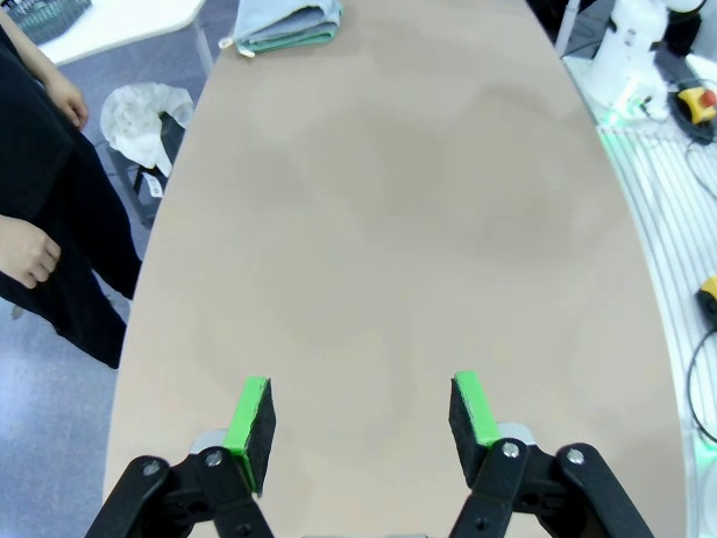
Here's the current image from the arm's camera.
Checking: how far is pixel [665, 112] from my camera right now, in cm? Return JSON.
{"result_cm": 70.5}
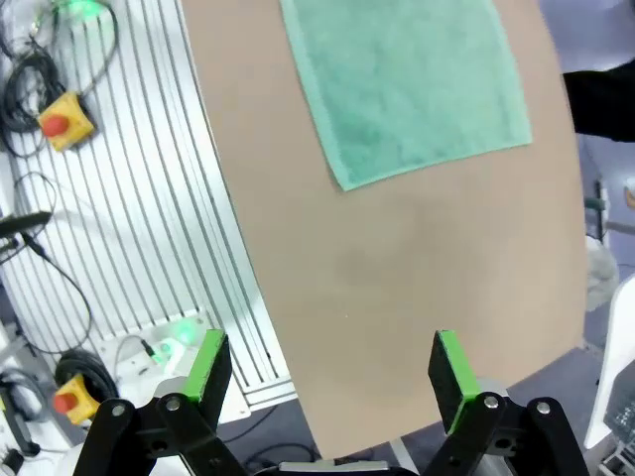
Checking: how far is pixel [181, 342] from my camera right now, in cm? Return JSON.
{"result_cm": 59.3}
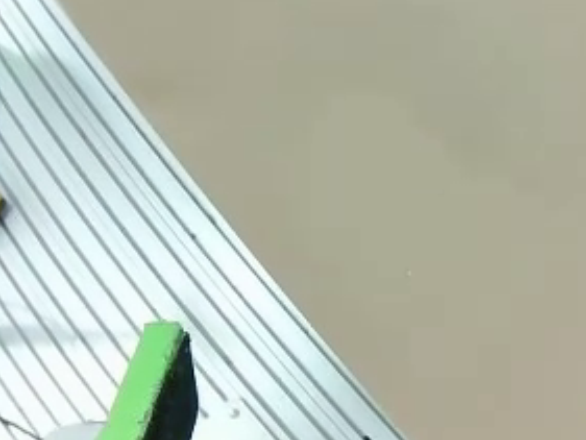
Checking: how far is pixel [334, 7] from my camera right now, in cm? Return JSON.
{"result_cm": 77.3}
